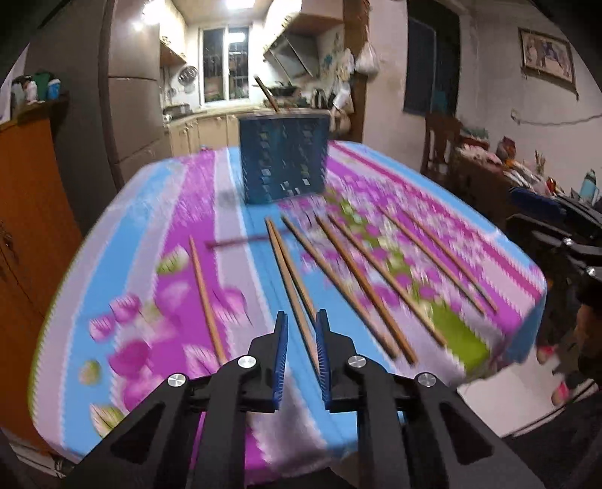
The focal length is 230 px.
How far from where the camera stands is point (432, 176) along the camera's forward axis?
1.79 metres

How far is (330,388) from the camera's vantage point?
0.07m

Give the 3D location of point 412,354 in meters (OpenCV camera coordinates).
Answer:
(0.095, 0.083, 0.166)

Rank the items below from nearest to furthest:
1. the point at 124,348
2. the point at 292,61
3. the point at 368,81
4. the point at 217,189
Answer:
the point at 124,348 < the point at 217,189 < the point at 368,81 < the point at 292,61

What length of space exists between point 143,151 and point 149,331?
1.01 metres

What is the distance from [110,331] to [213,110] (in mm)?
3419

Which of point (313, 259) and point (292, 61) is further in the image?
point (292, 61)

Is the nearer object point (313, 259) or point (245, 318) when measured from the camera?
point (245, 318)

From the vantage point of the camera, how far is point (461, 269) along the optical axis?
0.25 meters

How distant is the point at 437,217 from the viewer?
1.183 ft

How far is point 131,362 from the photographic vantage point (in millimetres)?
149

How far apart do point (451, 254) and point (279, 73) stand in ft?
11.74

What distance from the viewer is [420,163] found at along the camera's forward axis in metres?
1.82

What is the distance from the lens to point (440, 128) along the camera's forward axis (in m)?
1.55

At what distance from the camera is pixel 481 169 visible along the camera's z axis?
0.80 m

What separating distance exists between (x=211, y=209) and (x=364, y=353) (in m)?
0.31

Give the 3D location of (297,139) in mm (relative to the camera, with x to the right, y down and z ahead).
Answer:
(-3, -174, 316)
